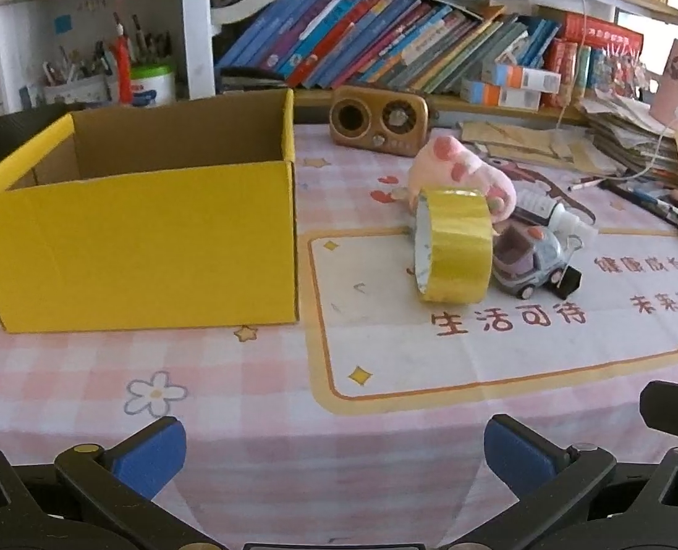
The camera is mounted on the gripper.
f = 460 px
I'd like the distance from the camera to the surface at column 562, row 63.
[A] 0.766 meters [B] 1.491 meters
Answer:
[A] 0.766 meters
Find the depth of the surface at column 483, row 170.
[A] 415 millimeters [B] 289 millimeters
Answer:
[A] 415 millimeters
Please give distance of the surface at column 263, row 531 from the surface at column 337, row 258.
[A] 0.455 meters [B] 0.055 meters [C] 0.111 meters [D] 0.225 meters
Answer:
[D] 0.225 meters
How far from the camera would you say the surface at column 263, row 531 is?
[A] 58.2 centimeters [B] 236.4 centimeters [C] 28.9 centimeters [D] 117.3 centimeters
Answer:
[C] 28.9 centimeters
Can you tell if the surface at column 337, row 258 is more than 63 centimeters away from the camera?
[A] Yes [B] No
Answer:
[B] No
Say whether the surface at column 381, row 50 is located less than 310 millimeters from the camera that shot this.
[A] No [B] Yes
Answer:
[A] No
